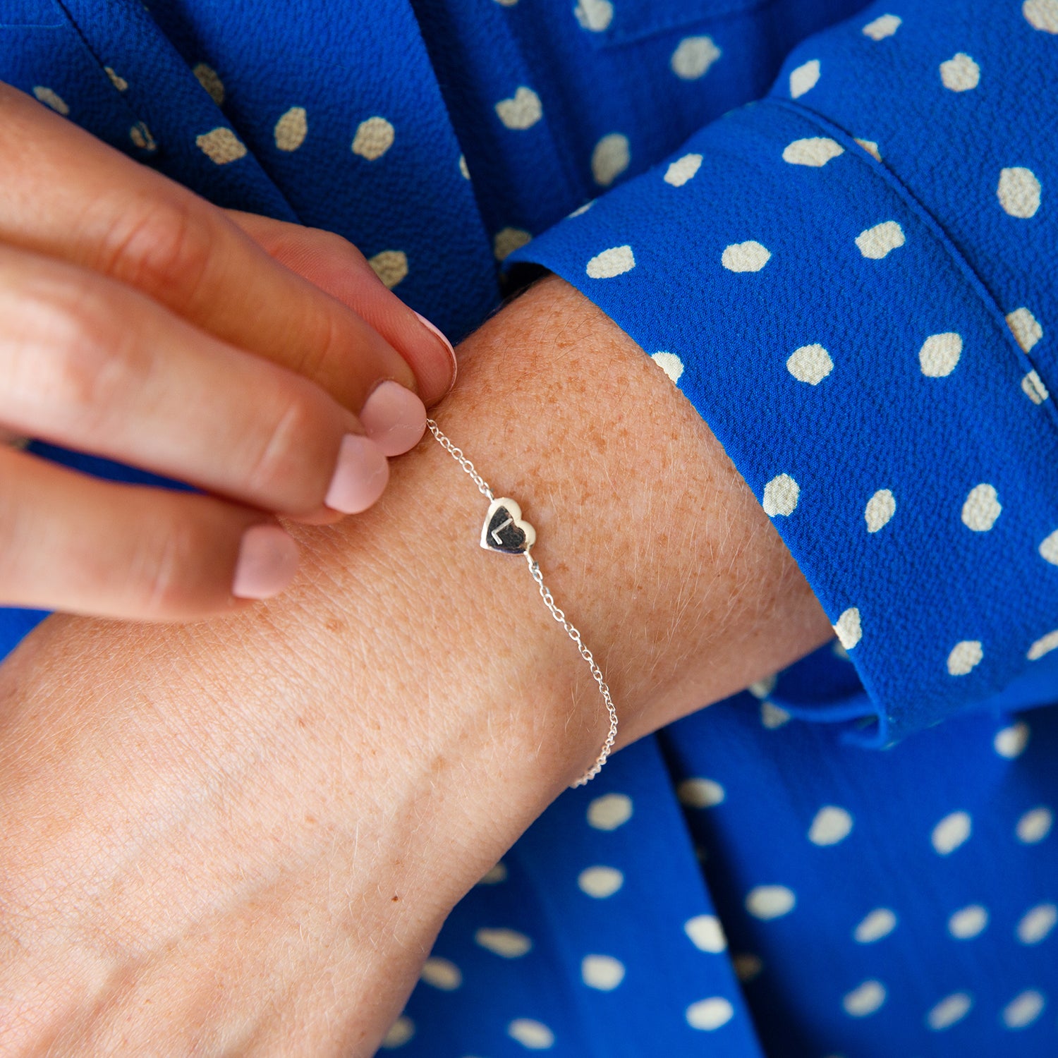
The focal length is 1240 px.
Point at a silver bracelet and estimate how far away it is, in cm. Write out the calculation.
Pixel: (522, 543)
Edges: (429, 419), (611, 749)
Span in the image = √((611 − 429)² + (749 − 419)²) = 377 px
True span ≈ 4.8 cm
Depth = focal length × true span ÷ span in the image = 1240 × 4.8 ÷ 377 = 15.8 cm
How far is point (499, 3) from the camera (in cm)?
18.4
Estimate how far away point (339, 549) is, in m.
0.160
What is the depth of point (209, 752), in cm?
15.7
